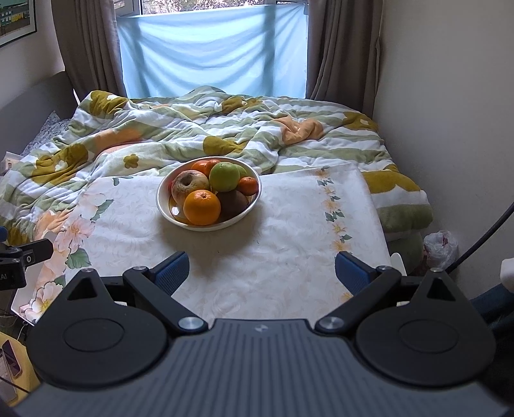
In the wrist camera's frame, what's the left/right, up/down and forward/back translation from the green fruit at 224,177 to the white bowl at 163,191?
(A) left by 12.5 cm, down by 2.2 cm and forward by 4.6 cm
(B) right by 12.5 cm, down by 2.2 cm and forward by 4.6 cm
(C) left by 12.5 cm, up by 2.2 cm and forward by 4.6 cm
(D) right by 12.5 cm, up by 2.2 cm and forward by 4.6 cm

(A) left by 12.5 cm, down by 2.2 cm and forward by 4.6 cm

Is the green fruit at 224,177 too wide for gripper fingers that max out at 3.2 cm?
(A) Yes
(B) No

(A) Yes

